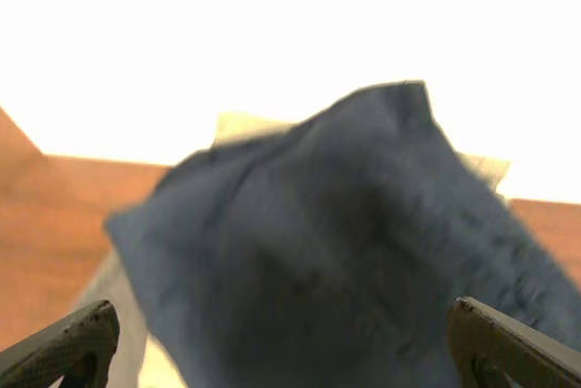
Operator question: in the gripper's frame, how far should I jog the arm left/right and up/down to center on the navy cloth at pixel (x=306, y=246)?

Right by 16mm, down by 63mm.

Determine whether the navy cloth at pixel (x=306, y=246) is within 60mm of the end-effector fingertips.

No.

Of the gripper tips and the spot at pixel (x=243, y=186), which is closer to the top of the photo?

The spot at pixel (x=243, y=186).

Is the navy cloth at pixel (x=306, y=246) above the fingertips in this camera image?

Yes.

